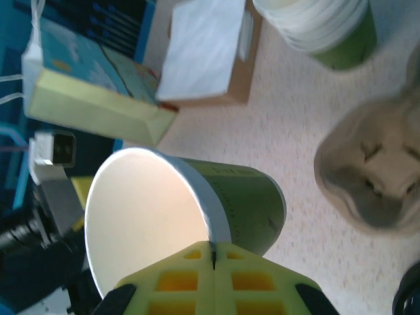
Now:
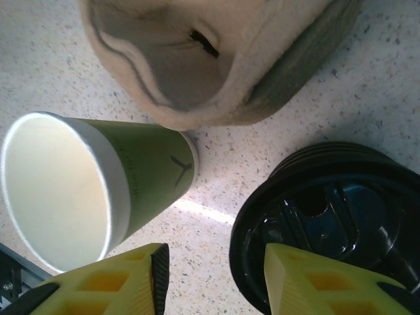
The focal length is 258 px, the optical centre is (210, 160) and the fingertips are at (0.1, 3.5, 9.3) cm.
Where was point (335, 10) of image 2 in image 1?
out of view
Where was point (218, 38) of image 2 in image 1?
[383, 188]
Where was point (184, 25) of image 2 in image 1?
[360, 176]
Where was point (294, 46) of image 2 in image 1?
out of view
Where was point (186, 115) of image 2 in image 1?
[377, 230]
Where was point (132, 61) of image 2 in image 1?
[344, 198]
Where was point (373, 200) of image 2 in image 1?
out of view
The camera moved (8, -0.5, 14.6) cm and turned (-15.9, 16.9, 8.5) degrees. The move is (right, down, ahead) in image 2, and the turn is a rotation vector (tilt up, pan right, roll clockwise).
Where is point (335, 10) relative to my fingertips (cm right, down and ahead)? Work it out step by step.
In image 1: out of view, so can't triangulate
Depth ~ 7.7 cm
Right of the camera = (x - centre x) * depth / focal length = (335 - 210) * 7.7 / 258 = 3.7 cm
Down from the camera = (y - centre y) * depth / focal length = (10 - 160) * 7.7 / 258 = -4.5 cm
Offset = (right, down, depth) - fingertips = (3.7, -4.5, 7.7) - (0.1, 3.5, 9.3) = (3.6, -8.0, -1.6) cm
Between the fingers? no
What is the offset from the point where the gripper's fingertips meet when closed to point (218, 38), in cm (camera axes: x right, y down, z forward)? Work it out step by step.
In image 1: (383, 188)
Lens distortion: small
Without the rotation = (383, 188) rotated by (15.9, -16.9, -8.5) degrees = (288, 99)
Parallax in x = 288 - 218 = 70 px
Pixels from centre = 288 - 210 = 78 px
Depth = (focal length * move right - pixels from centre * move ahead) / parallax = (258 * 8 - 78 * 14.6) / 70 = (2064 - 1138.8) / 70 = 925.2 / 70 = 13.2 cm
Right of the camera = (x - centre x) * depth / focal length = (218 - 210) * 13.2 / 258 = 0.4 cm
Down from the camera = (y - centre y) * depth / focal length = (38 - 160) * 13.2 / 258 = -6.2 cm
Offset = (right, down, depth) - fingertips = (0.4, -6.2, 13.2) - (0.1, 3.5, 9.3) = (0.3, -9.7, 3.9) cm
Between the fingers? no
